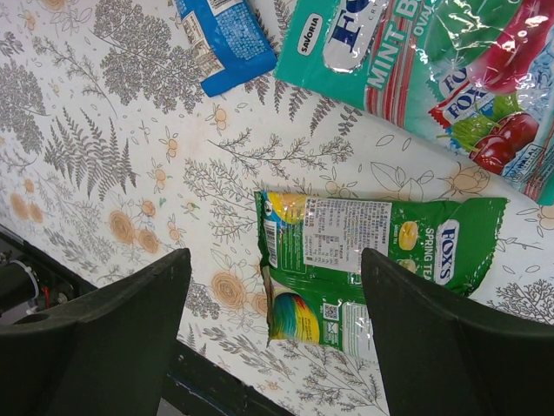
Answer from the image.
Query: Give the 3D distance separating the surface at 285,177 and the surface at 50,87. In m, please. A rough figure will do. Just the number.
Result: 0.29
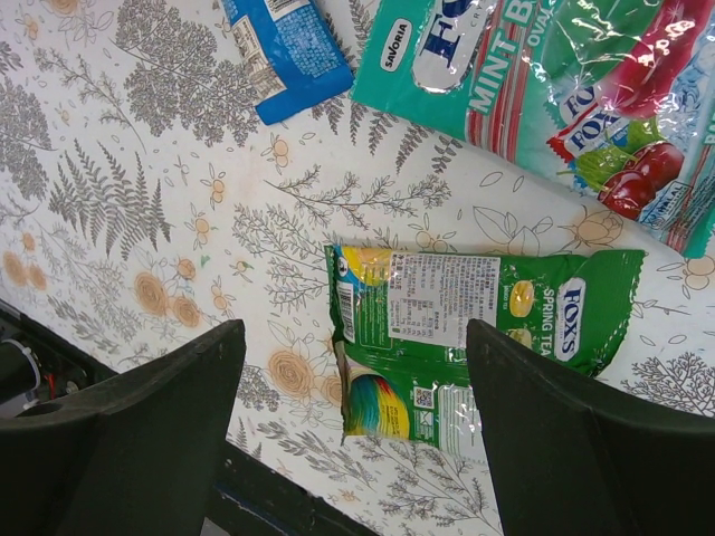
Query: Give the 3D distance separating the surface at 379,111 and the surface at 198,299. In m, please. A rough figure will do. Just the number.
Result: 0.21
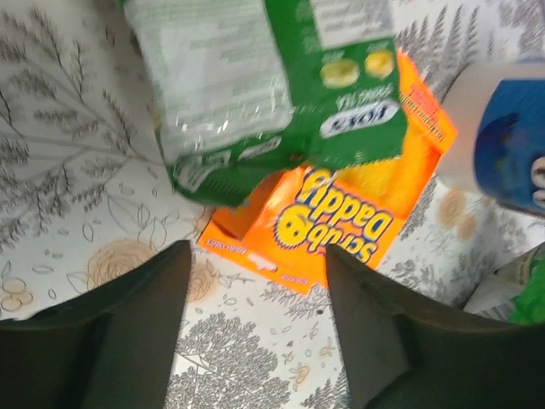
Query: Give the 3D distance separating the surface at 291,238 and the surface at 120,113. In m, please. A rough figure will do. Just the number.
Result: 0.11
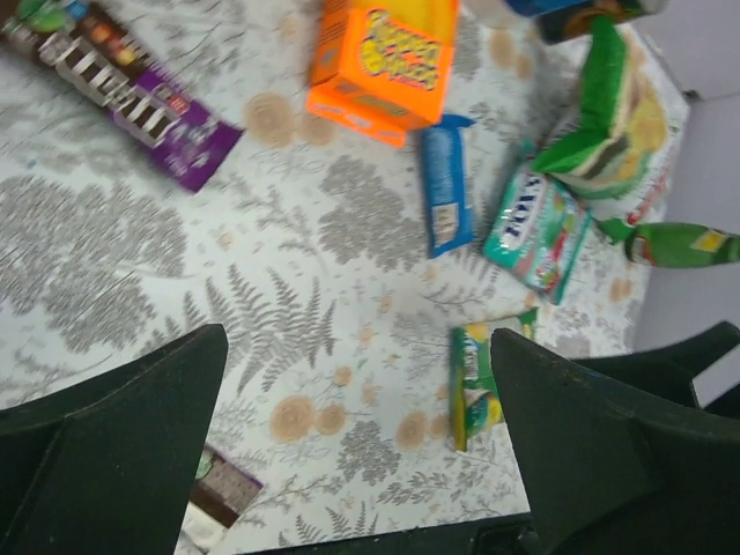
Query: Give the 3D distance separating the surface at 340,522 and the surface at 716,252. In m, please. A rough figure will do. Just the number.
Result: 0.60
